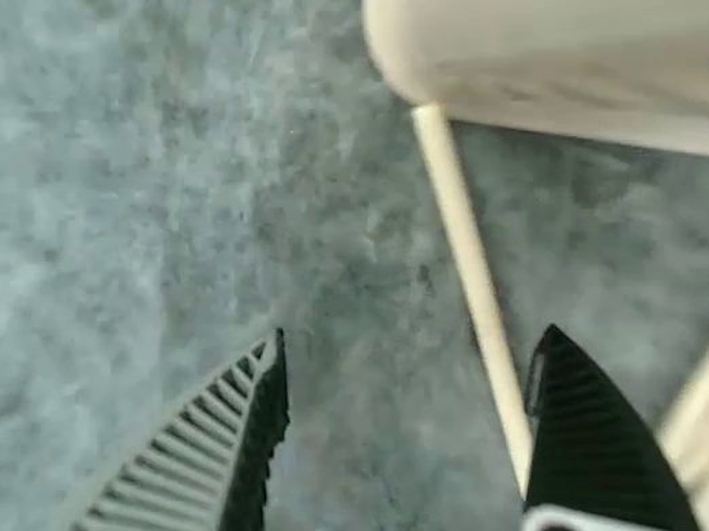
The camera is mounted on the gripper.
1. Find the distance between the point at (87,46) and the camera. Give it in meters. Leave out the unit.
0.113
2. camera to the point at (14,435) distance pls
Give it in meters. Leave out the unit.
0.122
3. What's the camera depth reading for the point at (44,394)? Give it in meters. Leave out the unit.
0.121
4. Identify whichever of the point at (160,456) and the point at (666,173) lies farther from the camera.
point at (666,173)
